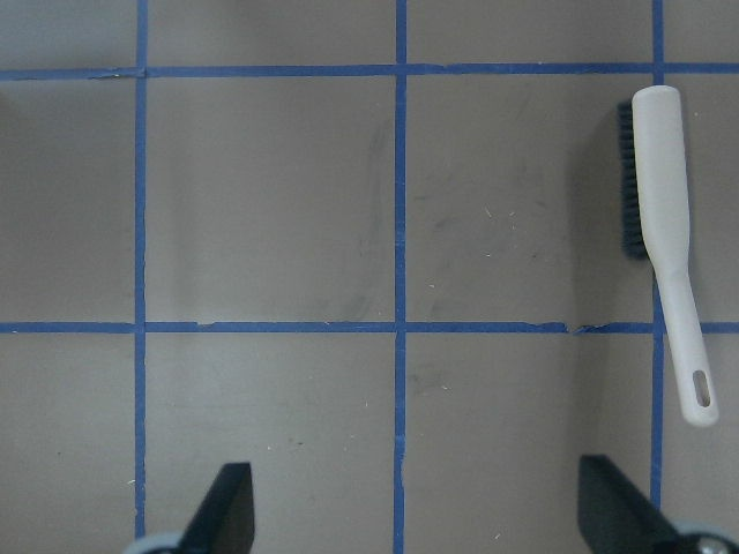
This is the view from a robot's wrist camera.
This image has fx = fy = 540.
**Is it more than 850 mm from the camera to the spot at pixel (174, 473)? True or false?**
False

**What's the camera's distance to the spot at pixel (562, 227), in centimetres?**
49.3 cm

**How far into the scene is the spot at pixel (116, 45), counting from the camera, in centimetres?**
49.9 cm

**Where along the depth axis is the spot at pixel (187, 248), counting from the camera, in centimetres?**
50.1 cm

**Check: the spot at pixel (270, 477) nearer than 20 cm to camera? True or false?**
False

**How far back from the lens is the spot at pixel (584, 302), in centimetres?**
49.4 cm

